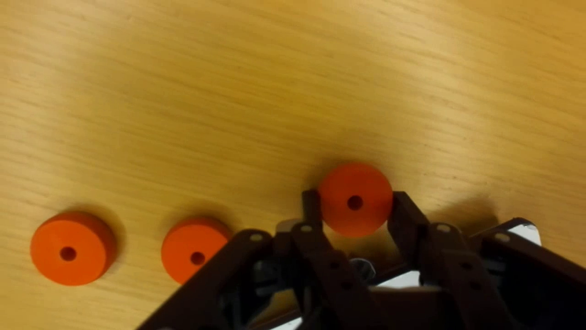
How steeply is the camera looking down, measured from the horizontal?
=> 75°
